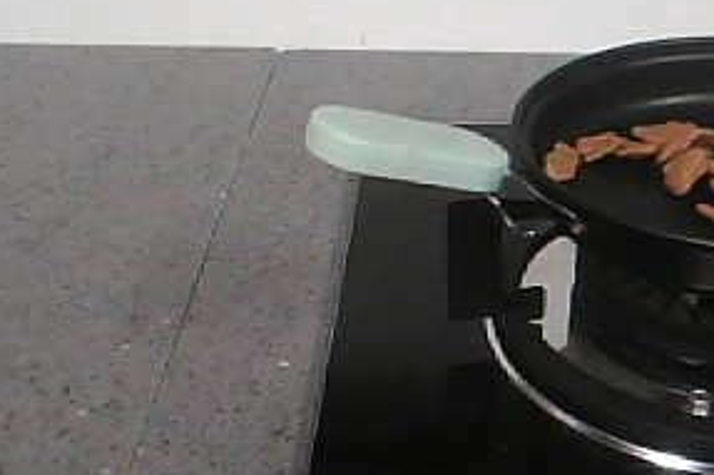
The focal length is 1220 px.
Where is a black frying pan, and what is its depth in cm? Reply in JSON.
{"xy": [712, 80], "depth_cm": 48.4}
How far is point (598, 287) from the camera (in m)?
0.434
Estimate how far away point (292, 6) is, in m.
0.690
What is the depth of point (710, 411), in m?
0.404
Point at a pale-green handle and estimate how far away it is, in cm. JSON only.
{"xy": [354, 140], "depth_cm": 35.0}
